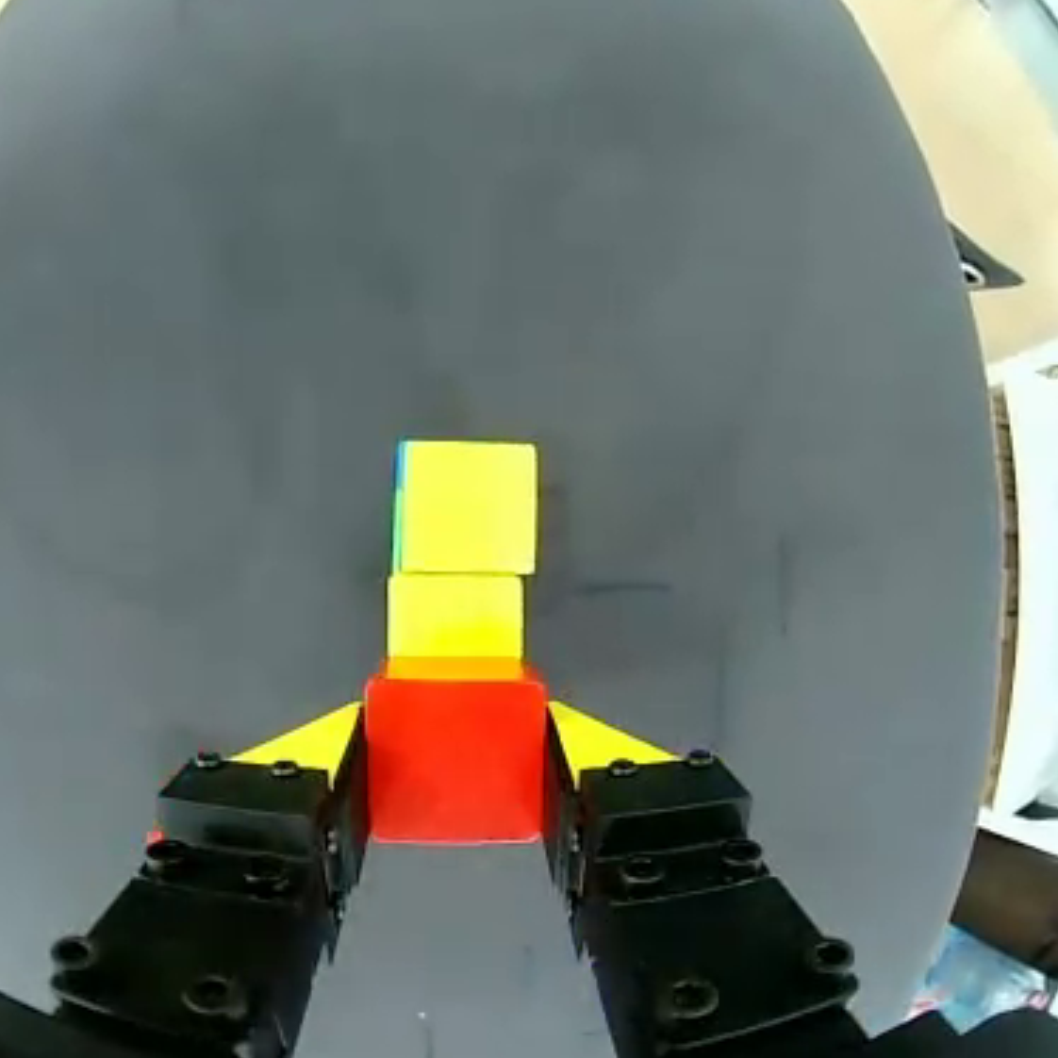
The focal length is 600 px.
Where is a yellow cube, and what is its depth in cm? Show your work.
Pixel: (468, 499)
Opposite edges: (397, 507), (536, 507)
Span in the image = 536 - 397 = 139 px
True span ≈ 3.1 cm
Distance from the camera = focal length * true span / span in the image = 600 * 3.1 / 139 = 13.4 cm
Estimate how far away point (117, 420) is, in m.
0.211
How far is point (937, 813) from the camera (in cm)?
22.1
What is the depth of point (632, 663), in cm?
21.8
